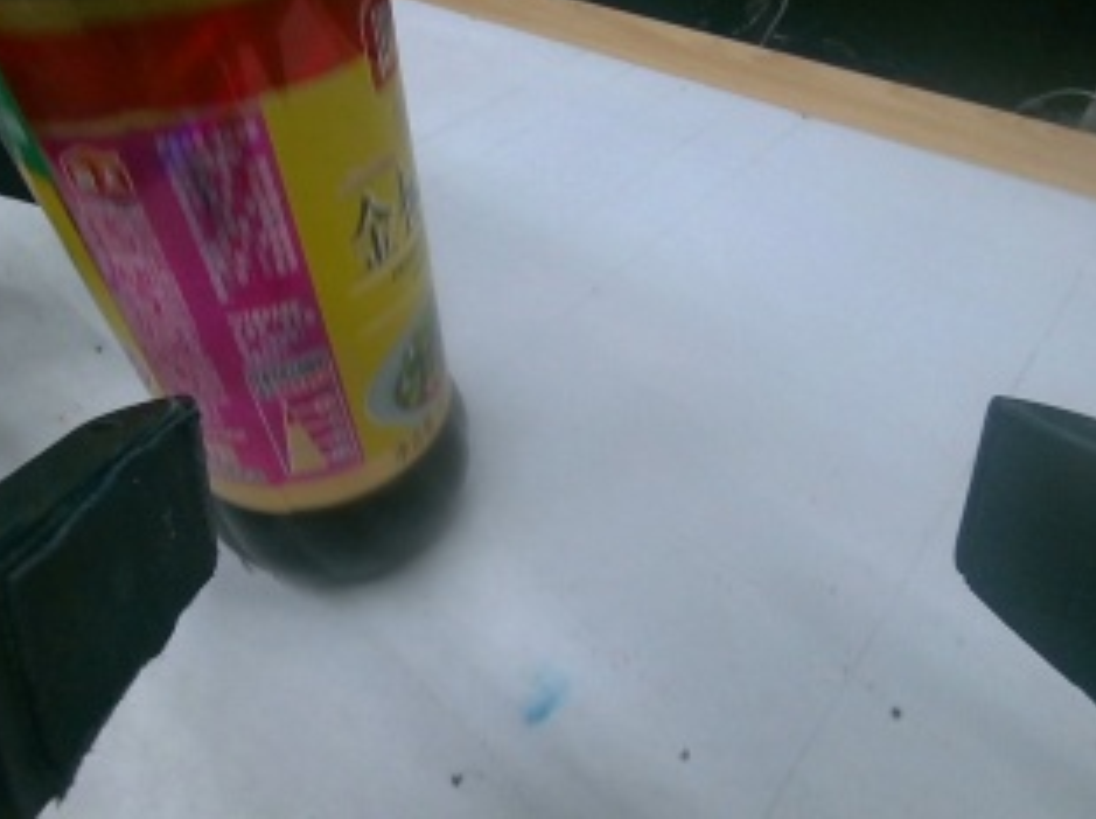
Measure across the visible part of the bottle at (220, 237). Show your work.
Physical size ≈ 5.7 cm
Opposite edges: (98, 305), (408, 133)
Size in the image = √((408 − 98)² + (305 − 133)²) = 355 px
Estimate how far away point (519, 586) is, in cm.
17.6
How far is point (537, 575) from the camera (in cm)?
17.8
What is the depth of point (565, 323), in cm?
24.0
